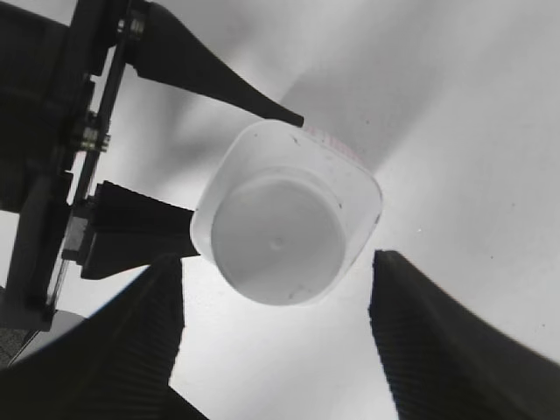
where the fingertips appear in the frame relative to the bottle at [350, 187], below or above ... Below
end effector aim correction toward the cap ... Right: 0 mm, up: 12 mm
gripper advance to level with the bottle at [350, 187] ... 30 mm
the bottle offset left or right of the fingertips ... Right: 25 mm
